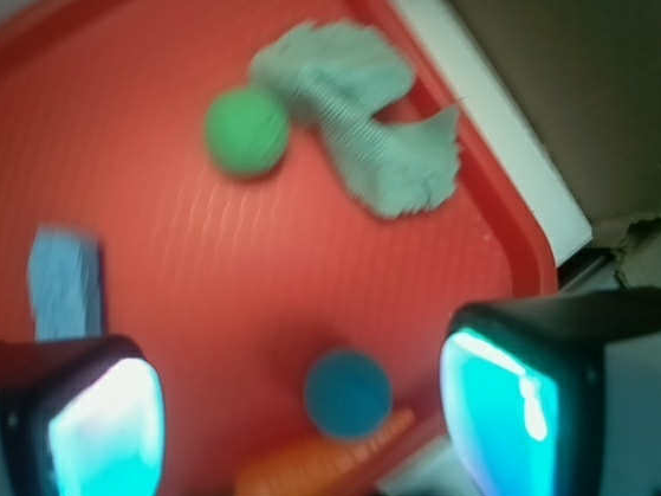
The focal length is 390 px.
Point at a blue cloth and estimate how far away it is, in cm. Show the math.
Location: (64, 258)
Edge pixels: (29, 285), (100, 281)
Size in pixels = sqrt((100 - 29)**2 + (285 - 281)**2) = 71 px
Physical size ~ 3.1 cm
Depth = focal length * physical size / size in pixels = 390 * 3.1 / 71 = 17.0 cm
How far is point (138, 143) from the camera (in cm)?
20.0
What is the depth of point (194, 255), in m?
0.199
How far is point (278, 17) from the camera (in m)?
0.212
